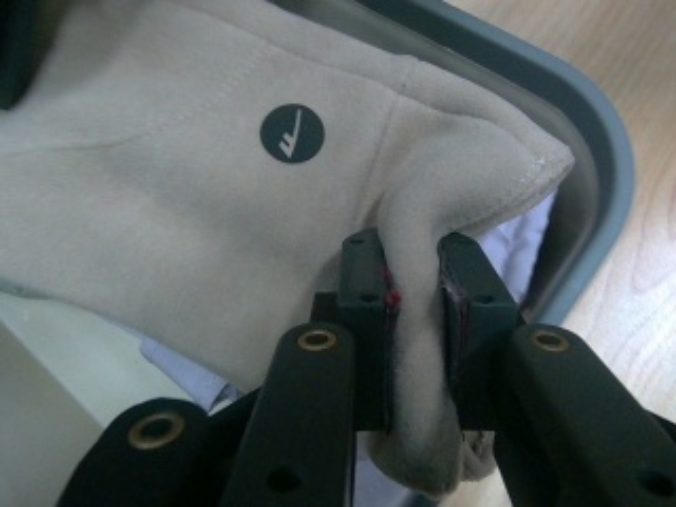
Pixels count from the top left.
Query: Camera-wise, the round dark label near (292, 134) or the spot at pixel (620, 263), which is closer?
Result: The round dark label near (292, 134).
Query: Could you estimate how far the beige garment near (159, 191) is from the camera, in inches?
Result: About 5.9 inches.
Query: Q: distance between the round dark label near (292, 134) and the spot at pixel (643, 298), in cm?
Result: About 14.9 centimeters.
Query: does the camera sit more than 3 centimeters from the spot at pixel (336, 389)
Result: Yes.
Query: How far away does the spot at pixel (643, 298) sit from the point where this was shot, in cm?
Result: About 17.4 centimeters.
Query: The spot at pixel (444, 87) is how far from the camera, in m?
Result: About 0.113 meters.
